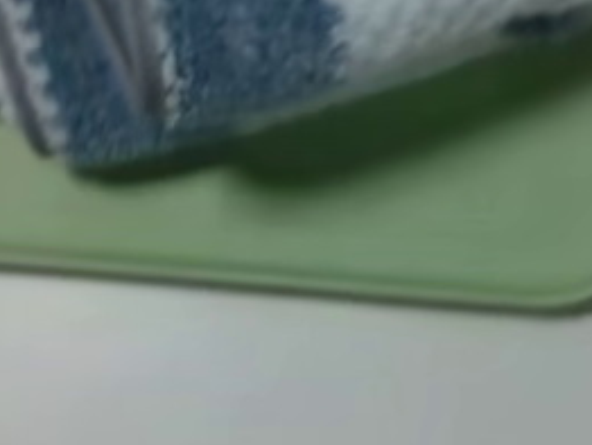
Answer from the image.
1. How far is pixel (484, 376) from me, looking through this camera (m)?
0.402 m.
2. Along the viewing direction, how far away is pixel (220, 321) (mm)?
It's 410 mm away.
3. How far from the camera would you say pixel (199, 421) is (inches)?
Roughly 16.0 in.
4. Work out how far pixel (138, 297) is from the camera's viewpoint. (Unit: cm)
About 41.3 cm from the camera.
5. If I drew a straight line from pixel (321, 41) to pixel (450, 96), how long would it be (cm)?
Roughly 8.1 cm in a straight line.
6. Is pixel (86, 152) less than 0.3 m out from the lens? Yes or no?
no
